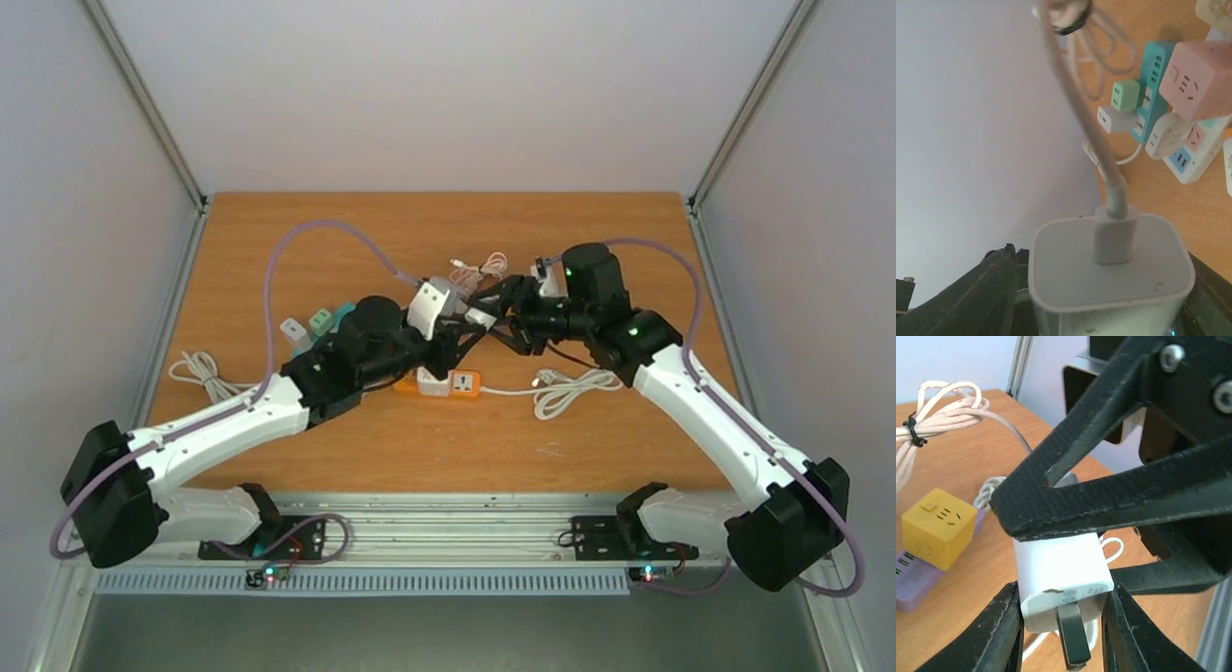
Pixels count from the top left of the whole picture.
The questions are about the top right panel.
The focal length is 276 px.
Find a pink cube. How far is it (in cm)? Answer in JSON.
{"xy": [1206, 77], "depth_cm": 24.4}
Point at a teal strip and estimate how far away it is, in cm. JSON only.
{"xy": [1150, 91], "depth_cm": 41.1}
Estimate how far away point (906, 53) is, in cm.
61.7
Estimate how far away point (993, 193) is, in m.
0.691
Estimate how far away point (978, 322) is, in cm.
6.6
